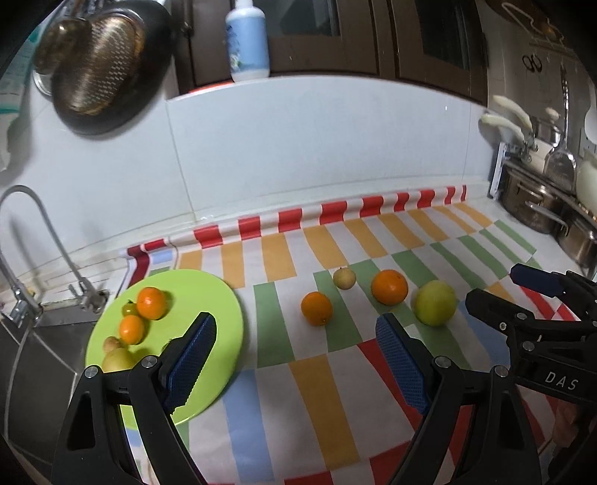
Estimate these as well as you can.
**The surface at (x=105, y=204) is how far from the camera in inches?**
11.3

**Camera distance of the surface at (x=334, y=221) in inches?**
15.5

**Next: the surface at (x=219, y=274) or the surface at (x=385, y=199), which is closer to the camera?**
surface at (x=219, y=274)

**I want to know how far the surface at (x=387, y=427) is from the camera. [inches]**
5.5

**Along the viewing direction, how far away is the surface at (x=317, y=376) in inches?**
7.4

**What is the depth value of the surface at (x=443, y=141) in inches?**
14.3

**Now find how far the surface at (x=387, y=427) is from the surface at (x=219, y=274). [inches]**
10.9

